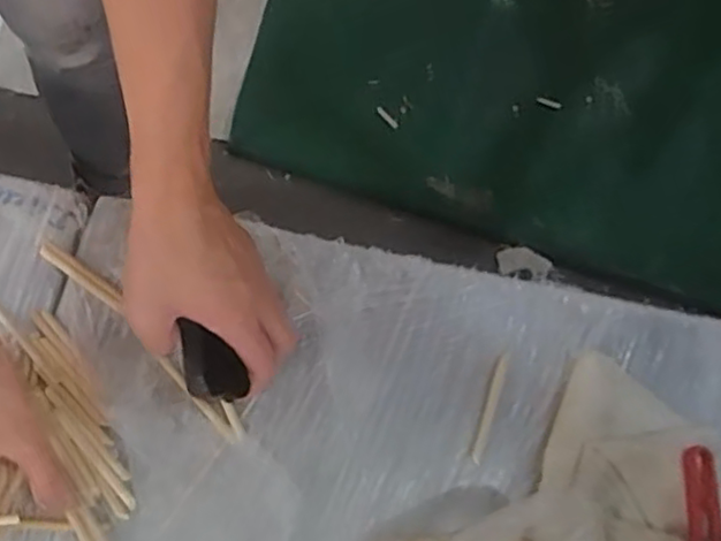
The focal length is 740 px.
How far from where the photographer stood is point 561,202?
1207 mm

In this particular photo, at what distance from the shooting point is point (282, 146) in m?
1.198

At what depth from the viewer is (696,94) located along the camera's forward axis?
4.233 feet

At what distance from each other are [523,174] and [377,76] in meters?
0.285

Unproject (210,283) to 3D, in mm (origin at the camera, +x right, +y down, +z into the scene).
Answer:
(-92, 8, 443)

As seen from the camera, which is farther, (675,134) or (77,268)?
(675,134)

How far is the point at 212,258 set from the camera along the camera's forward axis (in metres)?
0.446

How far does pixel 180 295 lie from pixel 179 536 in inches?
6.63

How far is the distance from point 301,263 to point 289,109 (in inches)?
28.03

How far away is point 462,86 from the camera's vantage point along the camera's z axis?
49.41 inches

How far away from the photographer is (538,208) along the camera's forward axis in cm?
118.9

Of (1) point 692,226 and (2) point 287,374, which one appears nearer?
(2) point 287,374

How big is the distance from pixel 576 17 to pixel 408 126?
37.2 centimetres

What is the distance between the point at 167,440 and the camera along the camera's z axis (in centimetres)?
47.9

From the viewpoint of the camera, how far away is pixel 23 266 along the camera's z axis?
0.542 m

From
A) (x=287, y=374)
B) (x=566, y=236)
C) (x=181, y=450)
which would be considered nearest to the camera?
(x=181, y=450)

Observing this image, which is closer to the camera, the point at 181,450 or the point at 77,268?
the point at 181,450

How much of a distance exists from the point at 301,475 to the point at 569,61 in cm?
101.5

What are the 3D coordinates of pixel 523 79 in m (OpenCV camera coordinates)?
(0.262, -0.307, 1.277)

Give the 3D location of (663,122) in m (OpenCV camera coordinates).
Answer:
(0.485, -0.233, 1.275)

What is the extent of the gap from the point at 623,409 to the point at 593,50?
36.69 inches

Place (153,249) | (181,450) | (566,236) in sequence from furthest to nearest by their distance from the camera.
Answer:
(566,236), (181,450), (153,249)

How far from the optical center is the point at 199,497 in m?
0.480
